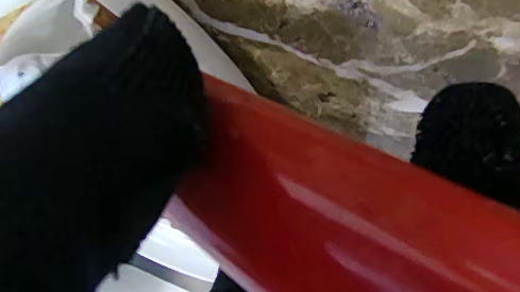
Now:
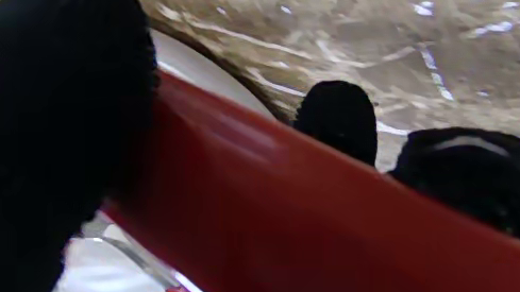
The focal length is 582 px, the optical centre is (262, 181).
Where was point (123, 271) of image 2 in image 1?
out of view
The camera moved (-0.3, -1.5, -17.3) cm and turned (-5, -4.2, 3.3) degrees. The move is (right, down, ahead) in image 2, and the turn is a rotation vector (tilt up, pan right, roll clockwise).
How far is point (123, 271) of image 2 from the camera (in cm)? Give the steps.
Match in image 1: out of view, so can't triangulate
Depth by eye ≈ 78.5 cm
